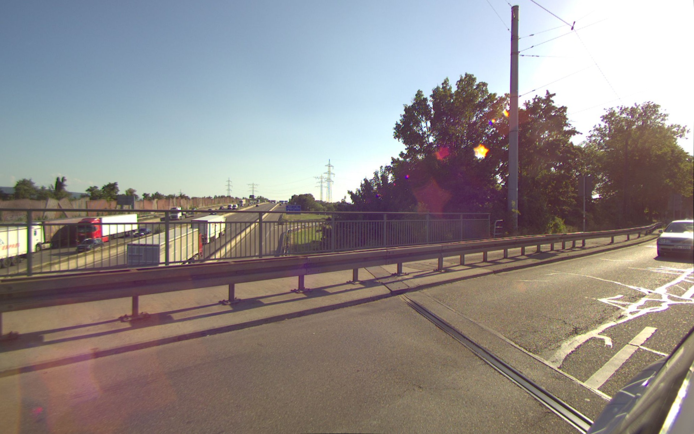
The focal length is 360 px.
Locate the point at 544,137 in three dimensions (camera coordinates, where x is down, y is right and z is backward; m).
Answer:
(-5.71, 15.84, -28.12)

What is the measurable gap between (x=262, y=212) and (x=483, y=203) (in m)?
15.1

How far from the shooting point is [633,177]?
5089 centimetres

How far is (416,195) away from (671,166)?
61834 millimetres

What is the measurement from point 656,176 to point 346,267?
61738 mm

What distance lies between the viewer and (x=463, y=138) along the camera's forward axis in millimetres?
24632

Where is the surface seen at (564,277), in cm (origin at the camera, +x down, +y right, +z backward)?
(152, 539, -873)

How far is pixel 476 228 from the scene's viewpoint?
1728cm

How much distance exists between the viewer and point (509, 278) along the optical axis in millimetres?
8535

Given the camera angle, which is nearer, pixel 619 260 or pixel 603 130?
pixel 619 260

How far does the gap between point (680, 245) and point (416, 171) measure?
1238cm

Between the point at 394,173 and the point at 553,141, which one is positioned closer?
the point at 394,173

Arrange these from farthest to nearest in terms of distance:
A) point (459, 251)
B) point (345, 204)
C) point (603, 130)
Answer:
1. point (603, 130)
2. point (345, 204)
3. point (459, 251)

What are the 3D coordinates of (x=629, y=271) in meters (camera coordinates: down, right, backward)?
(1.54, 7.86, -9.84)

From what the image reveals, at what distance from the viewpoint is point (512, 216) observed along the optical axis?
19460mm

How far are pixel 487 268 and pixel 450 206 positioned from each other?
11.8 m

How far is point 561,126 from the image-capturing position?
27633 mm

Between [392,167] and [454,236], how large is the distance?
11.0 metres

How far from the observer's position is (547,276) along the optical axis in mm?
9010

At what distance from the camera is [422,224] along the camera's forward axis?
56.0 ft

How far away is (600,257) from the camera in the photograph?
1315 cm

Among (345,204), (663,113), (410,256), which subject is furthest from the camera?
(663,113)

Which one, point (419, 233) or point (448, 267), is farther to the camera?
point (419, 233)
